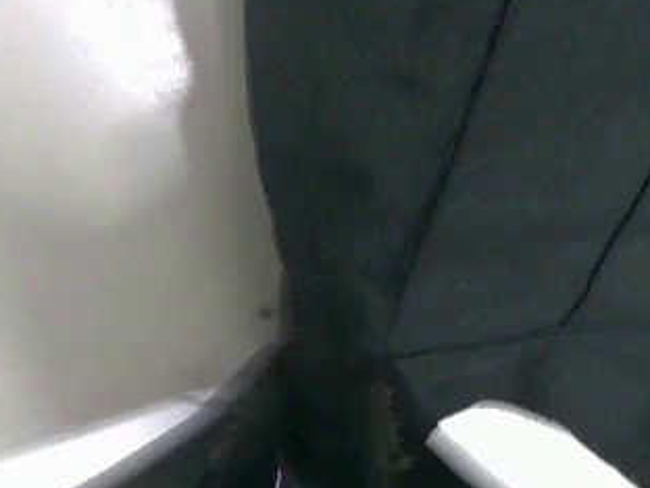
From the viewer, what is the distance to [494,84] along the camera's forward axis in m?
0.136

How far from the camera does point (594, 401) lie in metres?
0.204

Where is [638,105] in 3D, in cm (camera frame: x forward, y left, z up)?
(15.5, -6.0, 2.6)

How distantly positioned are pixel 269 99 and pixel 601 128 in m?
0.071

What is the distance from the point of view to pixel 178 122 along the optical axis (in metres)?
0.112

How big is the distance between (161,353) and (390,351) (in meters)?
0.046

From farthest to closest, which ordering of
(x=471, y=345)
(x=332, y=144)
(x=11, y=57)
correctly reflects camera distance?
1. (x=471, y=345)
2. (x=332, y=144)
3. (x=11, y=57)

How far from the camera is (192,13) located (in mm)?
104

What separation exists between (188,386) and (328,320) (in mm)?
27

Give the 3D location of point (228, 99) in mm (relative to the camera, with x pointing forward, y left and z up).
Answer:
(113, 13, 20)

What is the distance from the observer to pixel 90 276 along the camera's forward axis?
0.118 metres

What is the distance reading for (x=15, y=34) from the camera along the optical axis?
0.094 m

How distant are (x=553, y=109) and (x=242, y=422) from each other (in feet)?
0.260

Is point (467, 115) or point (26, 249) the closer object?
point (26, 249)

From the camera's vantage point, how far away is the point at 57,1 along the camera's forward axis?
95 millimetres

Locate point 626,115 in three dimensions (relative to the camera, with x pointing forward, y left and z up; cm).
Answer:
(15.5, -5.8, 2.4)

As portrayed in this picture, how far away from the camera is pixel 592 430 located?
0.212m

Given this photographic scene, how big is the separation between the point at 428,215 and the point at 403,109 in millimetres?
24

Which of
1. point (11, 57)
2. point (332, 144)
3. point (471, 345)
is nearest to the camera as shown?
point (11, 57)

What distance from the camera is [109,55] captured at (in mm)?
101

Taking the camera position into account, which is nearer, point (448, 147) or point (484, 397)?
point (448, 147)

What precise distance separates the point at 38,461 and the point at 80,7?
7.5 centimetres

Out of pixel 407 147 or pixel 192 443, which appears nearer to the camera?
pixel 192 443
